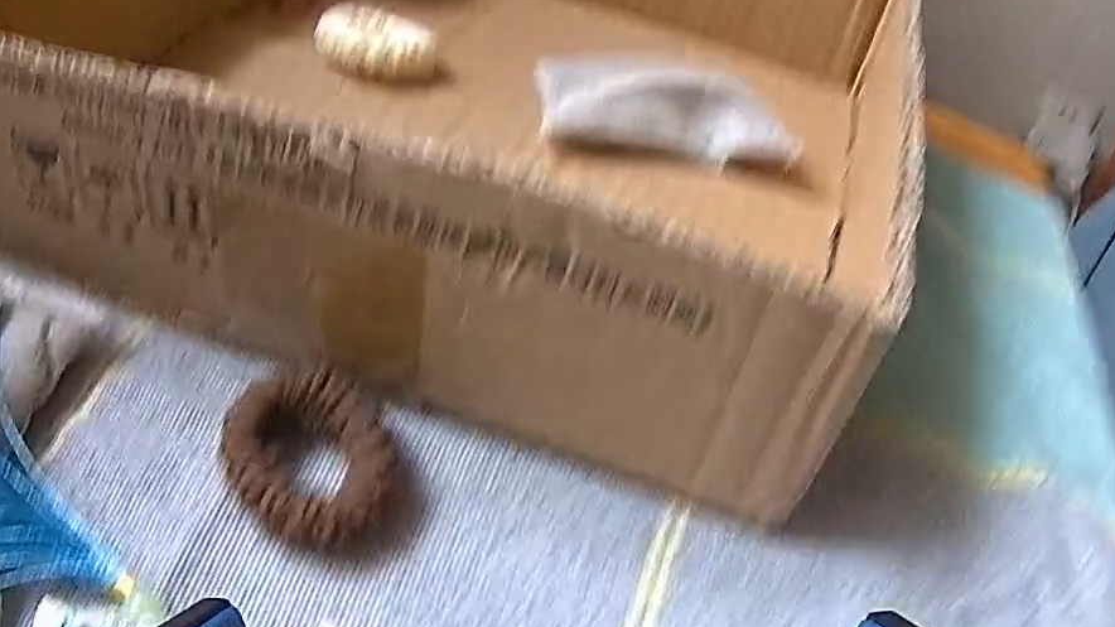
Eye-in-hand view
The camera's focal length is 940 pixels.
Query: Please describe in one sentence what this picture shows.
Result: The picture shows an open cardboard box containing a cream ribbed item and a pale fabric item, with a brown scrunchie lying on the striped fabric in front of it.
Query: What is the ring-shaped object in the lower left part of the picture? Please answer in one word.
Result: Scrunchie
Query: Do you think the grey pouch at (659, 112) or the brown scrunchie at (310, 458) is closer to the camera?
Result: the brown scrunchie
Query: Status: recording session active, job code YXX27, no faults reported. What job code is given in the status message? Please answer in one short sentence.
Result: The job code is YXX27.
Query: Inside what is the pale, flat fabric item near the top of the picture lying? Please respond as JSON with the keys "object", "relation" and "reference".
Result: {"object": "pale fabric item", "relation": "in", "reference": "cardboard box"}
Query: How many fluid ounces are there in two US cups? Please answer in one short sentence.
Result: There are 16 US fluid ounces in two US cups.
